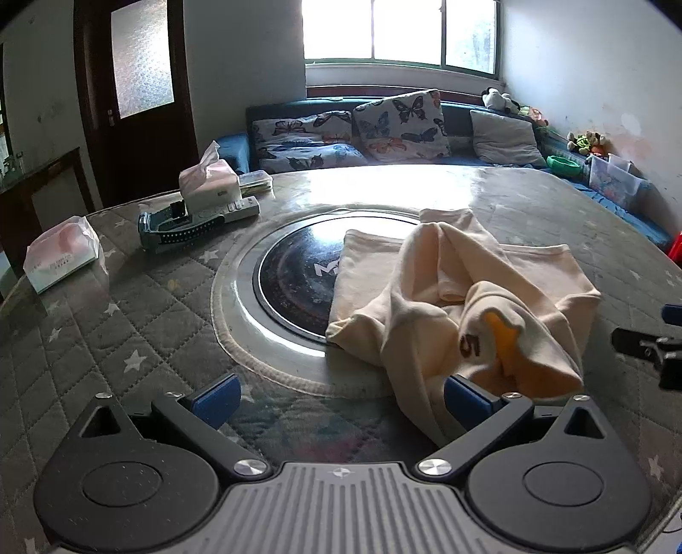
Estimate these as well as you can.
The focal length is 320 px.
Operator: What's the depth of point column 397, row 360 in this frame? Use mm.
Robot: 180 mm
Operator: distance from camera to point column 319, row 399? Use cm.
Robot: 20.4 cm
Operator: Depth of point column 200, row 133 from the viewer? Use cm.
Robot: 175.3 cm
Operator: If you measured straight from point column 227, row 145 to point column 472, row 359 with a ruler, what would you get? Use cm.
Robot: 165.6 cm
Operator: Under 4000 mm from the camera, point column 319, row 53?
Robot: Yes
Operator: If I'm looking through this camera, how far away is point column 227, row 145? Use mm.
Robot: 1429 mm
